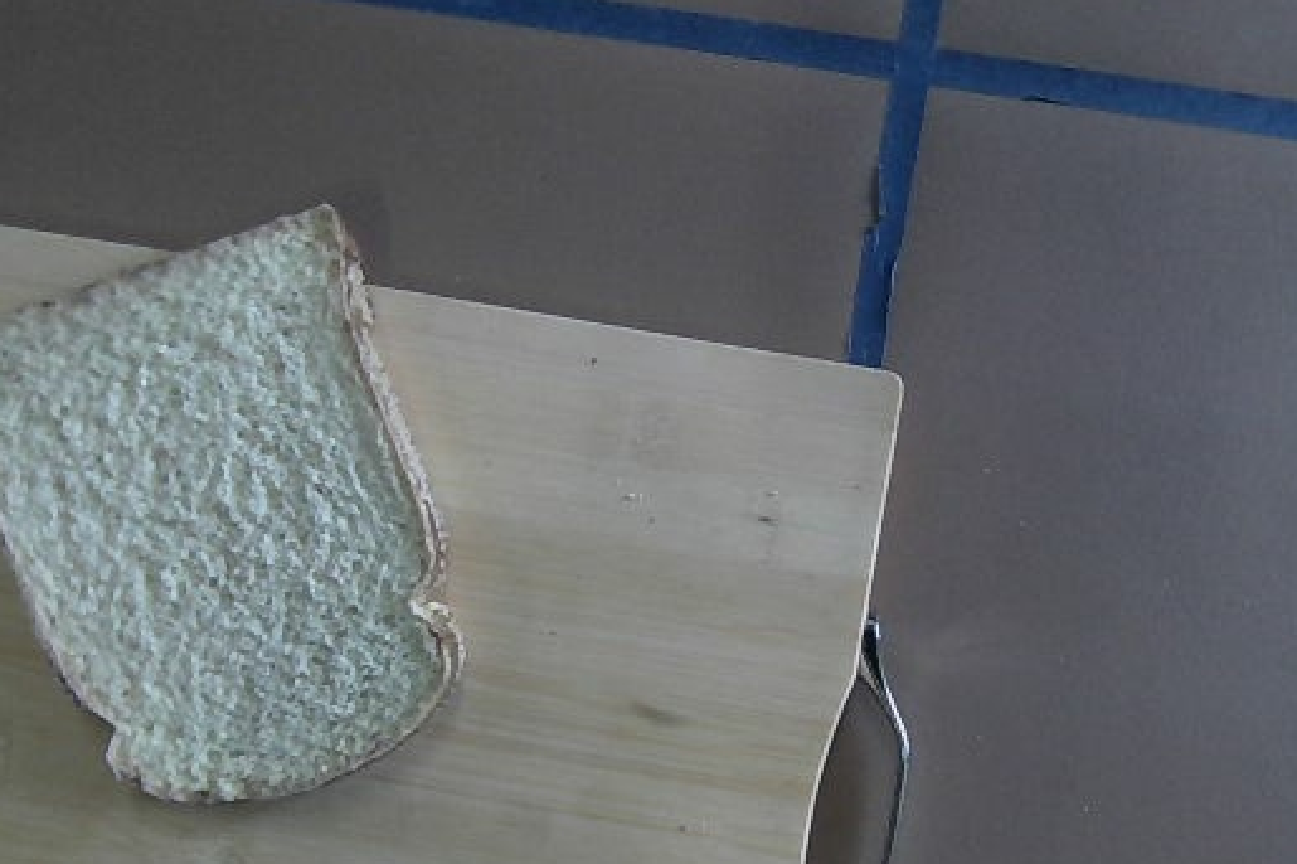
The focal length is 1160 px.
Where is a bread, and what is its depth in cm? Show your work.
Location: (185, 437)
Endpoints: (131, 274), (312, 787)
Apparent size = √((312 - 131)² + (787 - 274)²) = 544 px
Actual size ≈ 14.5 cm
Depth = focal length · actual size / apparent size = 1160 · 14.5 / 544 = 30.9 cm
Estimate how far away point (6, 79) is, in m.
0.322
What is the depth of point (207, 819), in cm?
30.6
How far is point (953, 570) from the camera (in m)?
0.318
